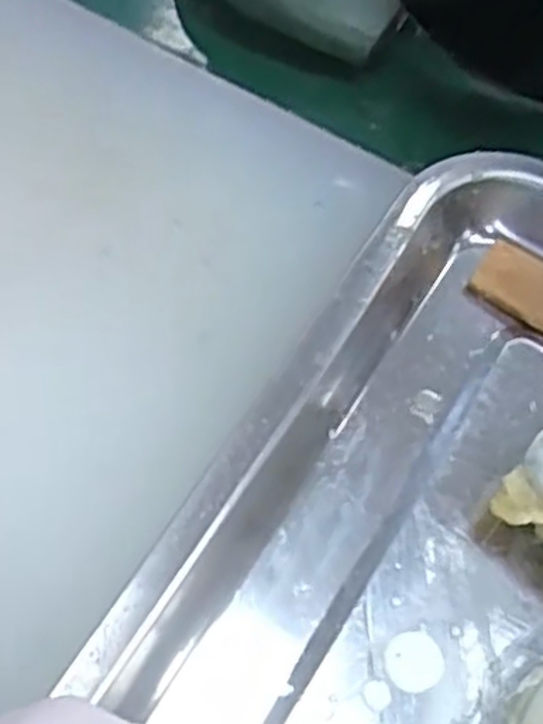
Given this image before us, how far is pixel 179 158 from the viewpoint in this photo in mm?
335

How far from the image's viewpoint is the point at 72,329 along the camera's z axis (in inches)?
12.06

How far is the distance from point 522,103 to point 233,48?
0.13m

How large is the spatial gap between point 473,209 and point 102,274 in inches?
5.02

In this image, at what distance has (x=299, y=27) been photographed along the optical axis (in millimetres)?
411

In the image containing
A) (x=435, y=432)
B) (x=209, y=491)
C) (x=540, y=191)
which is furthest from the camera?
(x=540, y=191)

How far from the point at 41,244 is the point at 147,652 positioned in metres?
0.15

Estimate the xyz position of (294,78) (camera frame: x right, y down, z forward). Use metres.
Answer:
(0.010, -0.122, 0.419)

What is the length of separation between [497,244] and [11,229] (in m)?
0.17

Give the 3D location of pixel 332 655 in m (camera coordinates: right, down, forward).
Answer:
(0.017, 0.083, 0.252)

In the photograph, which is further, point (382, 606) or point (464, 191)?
point (464, 191)

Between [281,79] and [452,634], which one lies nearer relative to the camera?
[452,634]

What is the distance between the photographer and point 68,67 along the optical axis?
1.152ft

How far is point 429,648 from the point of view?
0.836ft

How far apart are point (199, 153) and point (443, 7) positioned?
14.1cm

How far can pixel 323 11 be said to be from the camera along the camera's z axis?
40.7cm

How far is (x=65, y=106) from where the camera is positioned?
342mm

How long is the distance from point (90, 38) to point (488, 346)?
0.19 metres

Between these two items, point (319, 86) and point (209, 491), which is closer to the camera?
point (209, 491)

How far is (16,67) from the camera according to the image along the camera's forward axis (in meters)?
0.35

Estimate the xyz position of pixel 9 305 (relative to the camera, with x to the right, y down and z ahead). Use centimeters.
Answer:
(-8.8, -1.8, 31.0)

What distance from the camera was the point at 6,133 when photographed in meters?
0.34

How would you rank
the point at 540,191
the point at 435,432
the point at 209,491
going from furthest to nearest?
1. the point at 540,191
2. the point at 435,432
3. the point at 209,491
